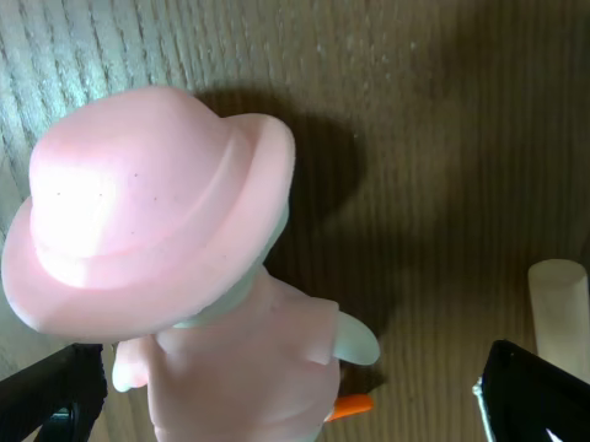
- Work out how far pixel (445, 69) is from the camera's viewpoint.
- Approx. 11.3 centimeters
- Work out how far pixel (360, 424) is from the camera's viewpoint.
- Approx. 15.2 centimeters
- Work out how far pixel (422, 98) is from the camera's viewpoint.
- Approx. 11.5 centimeters
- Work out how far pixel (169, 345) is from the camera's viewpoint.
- Approx. 9.8 centimeters
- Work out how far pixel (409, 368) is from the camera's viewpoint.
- Approx. 14.5 centimeters
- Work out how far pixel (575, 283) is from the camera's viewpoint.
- Approx. 12.0 centimeters
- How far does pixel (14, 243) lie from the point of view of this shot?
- Approx. 8.0 centimeters
